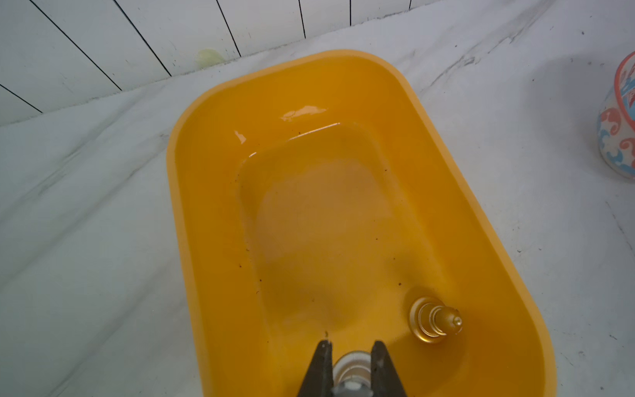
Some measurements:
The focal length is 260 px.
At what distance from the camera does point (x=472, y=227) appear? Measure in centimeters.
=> roughly 14.4 cm
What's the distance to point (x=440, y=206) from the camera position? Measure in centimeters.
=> roughly 17.4 cm
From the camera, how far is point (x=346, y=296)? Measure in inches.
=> roughly 7.2 in
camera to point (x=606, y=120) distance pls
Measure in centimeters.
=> roughly 18.8 cm
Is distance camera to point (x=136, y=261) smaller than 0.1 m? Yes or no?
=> no
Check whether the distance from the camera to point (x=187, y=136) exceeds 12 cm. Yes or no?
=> yes
